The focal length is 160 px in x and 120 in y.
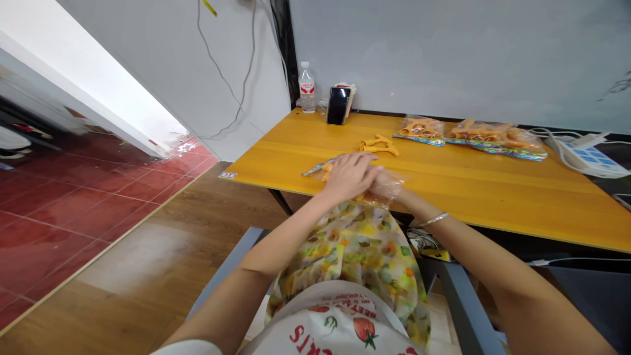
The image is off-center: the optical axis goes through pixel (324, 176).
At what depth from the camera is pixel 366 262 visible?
1.299ft

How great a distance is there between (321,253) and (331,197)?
29.0 cm

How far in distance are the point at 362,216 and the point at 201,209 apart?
120.4cm

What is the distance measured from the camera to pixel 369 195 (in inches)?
15.32

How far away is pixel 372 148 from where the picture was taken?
1.632 ft

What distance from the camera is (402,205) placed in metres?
0.297

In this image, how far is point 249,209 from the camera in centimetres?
110.7

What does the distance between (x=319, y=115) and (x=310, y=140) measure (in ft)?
0.773

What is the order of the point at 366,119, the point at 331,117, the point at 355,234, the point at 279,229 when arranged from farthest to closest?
the point at 366,119 → the point at 331,117 → the point at 355,234 → the point at 279,229

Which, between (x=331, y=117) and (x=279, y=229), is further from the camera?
(x=331, y=117)

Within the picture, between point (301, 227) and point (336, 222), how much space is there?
0.259 m

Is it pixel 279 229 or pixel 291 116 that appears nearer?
pixel 279 229

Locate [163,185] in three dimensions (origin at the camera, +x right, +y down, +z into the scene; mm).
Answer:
(-1543, 111, 1488)

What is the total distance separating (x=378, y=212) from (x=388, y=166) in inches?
7.38

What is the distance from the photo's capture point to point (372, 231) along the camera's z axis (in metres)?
0.442

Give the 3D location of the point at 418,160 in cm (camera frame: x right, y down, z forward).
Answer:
(29.0, -6.4, 48.1)

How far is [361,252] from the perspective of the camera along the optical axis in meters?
0.411

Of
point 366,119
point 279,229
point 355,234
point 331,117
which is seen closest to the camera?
point 279,229

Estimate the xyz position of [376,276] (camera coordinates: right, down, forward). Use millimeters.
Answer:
(125, 318, 375)

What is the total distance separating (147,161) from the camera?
1.661 m

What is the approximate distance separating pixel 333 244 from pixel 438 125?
2.259 feet

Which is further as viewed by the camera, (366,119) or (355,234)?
(366,119)

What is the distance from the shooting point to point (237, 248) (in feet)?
1.244
